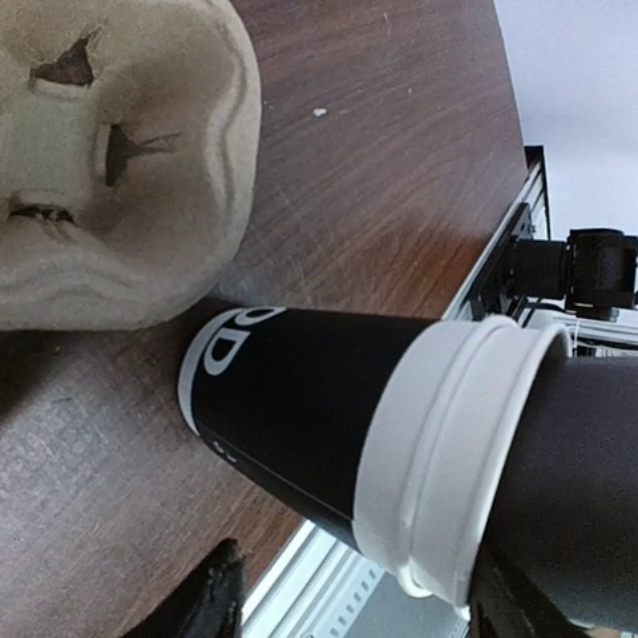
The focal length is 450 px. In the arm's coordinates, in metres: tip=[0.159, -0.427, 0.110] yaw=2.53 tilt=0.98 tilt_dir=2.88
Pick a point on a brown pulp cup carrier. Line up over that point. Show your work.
Brown pulp cup carrier: pixel (76, 160)
Where the gripper would land: (139, 449)
Error right in the image ~ -0.022 m
Error up in the image ~ 0.103 m
Image right, in the arm's axes = (cos(yaw), sin(yaw)) = (cos(2.53), sin(2.53)) = (-0.819, 0.574)
Image up, in the arm's axes = (-sin(yaw), cos(yaw)) = (-0.574, -0.819)
Move = error right * image right + error up * image up = -0.022 * (-0.819, 0.574) + 0.103 * (-0.574, -0.819) = (-0.041, -0.097) m
Goal = tip + move = (0.159, -0.427) + (-0.041, -0.097) = (0.118, -0.524) m
Distance to move = sqrt((-0.041)**2 + (-0.097)**2) = 0.105 m
Lined up to begin with (within 0.02 m)? 0.105 >= 0.02, so no
